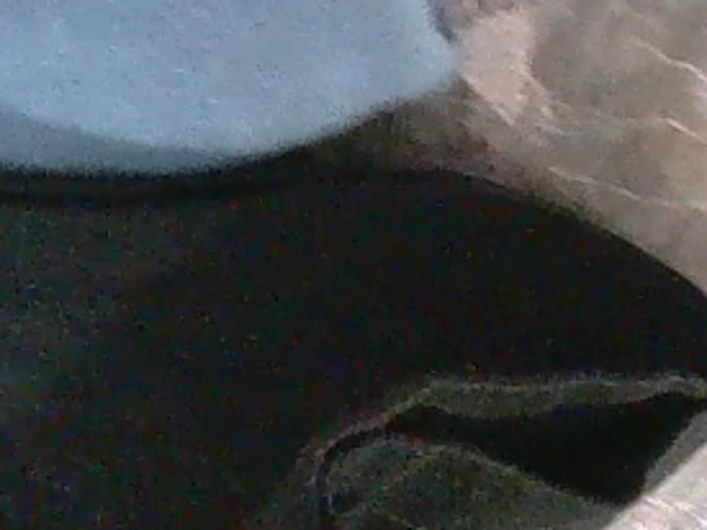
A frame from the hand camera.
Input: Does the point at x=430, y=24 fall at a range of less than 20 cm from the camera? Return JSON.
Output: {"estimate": true}
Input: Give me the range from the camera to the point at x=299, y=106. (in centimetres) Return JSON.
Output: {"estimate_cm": 10.4}
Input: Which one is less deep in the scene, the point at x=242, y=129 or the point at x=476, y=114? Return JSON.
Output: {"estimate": "point at x=242, y=129"}
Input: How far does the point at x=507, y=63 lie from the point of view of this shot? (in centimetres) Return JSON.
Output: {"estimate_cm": 14.7}
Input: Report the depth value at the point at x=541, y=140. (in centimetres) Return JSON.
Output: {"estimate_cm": 15.0}
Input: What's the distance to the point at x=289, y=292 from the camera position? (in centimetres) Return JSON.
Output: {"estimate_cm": 15.1}
